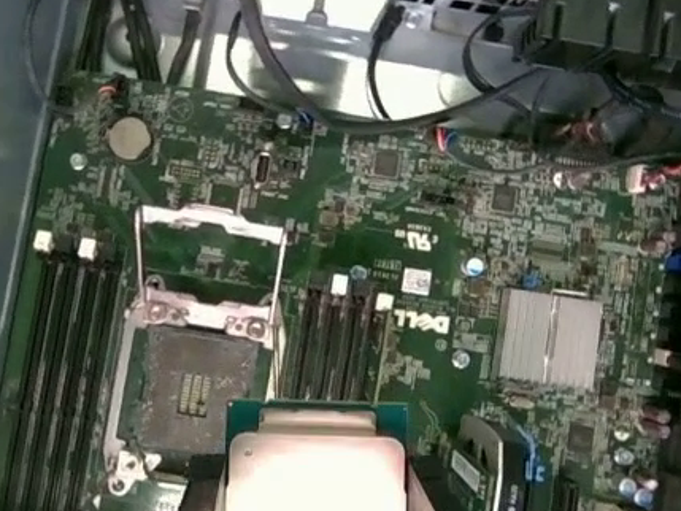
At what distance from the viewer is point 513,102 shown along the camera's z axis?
302 mm

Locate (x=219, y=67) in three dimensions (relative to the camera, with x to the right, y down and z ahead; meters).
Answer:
(-0.061, -0.096, 0.312)

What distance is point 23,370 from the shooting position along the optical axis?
281mm

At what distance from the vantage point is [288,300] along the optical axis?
0.298m

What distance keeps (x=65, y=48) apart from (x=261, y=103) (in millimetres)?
102

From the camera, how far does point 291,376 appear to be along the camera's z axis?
0.295 meters

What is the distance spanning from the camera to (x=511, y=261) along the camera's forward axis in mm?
310

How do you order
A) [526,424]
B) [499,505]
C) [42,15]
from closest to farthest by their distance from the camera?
[499,505] < [42,15] < [526,424]

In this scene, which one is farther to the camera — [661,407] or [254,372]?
[661,407]

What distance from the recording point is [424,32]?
1.056 feet

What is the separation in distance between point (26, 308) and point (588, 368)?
0.261 meters

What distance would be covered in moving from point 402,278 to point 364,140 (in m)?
0.068

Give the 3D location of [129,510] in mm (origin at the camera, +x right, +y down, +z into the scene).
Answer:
(-98, 118, 289)

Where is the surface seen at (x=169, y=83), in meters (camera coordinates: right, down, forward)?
(-0.086, -0.087, 0.306)

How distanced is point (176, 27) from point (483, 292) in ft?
0.664

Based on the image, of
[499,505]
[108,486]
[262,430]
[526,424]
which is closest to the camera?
[262,430]

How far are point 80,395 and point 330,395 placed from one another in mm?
117

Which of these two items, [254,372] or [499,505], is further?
[254,372]

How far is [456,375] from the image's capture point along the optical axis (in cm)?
30.6

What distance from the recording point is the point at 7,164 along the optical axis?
257mm

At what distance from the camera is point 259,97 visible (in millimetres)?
297

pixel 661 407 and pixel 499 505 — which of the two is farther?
pixel 661 407

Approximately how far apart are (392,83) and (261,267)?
0.378 feet
